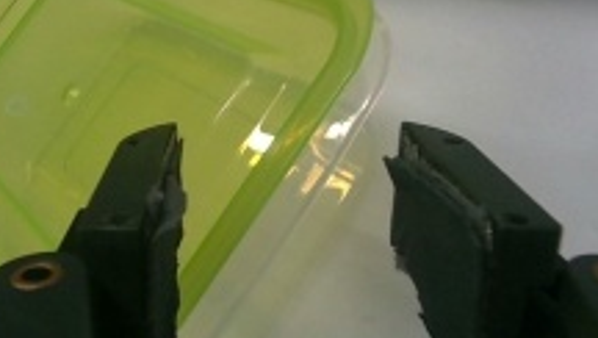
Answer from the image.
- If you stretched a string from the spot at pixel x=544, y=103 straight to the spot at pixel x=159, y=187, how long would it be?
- 101 mm.
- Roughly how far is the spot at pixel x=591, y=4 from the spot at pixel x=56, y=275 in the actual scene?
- 140 mm.
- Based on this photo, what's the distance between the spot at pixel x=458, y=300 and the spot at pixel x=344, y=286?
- 71 mm.
